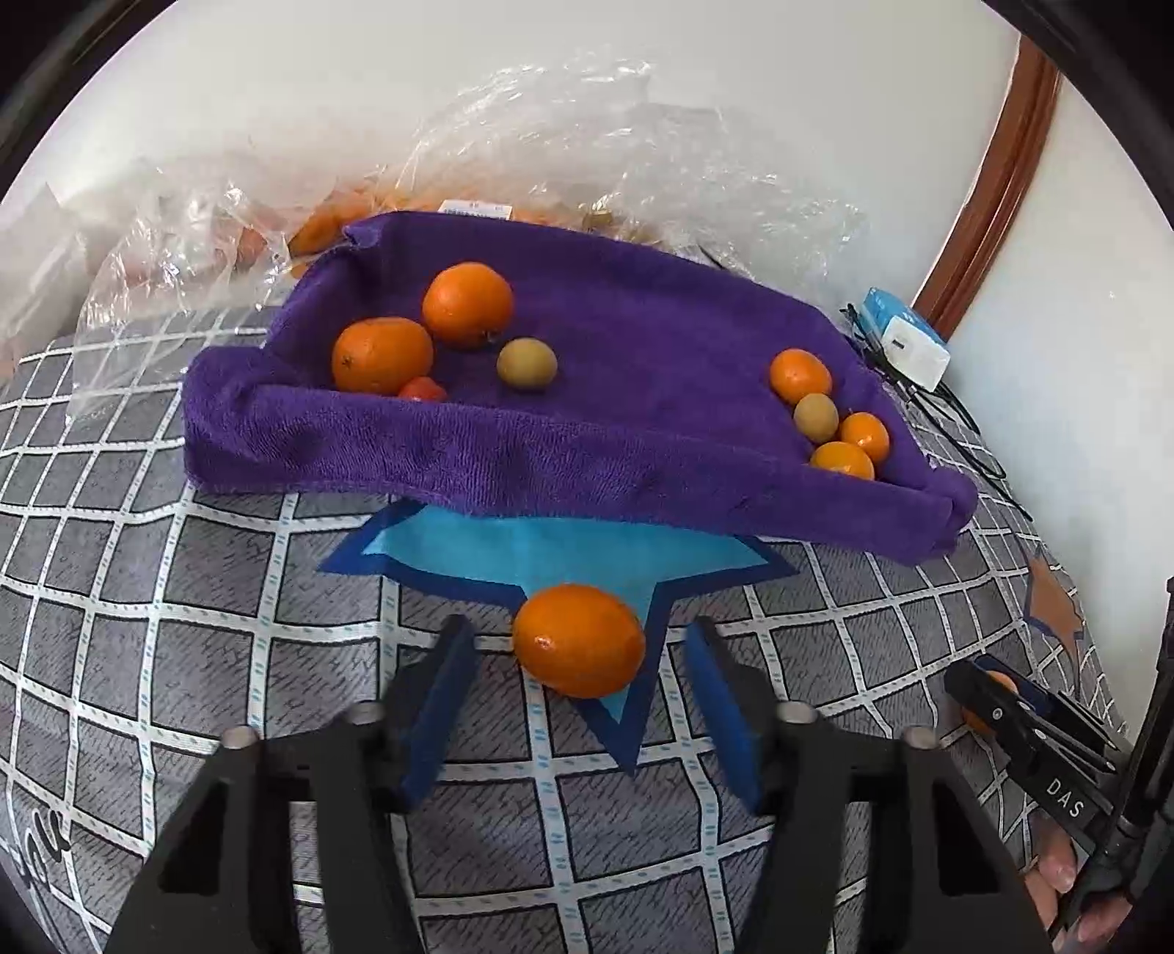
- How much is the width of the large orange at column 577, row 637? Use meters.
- Around 0.04 m.
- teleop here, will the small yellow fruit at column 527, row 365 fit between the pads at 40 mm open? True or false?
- True.
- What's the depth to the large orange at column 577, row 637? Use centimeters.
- Around 11 cm.
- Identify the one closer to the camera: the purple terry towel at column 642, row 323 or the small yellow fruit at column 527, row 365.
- The small yellow fruit.
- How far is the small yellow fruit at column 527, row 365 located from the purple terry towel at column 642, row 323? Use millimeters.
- Around 114 mm.
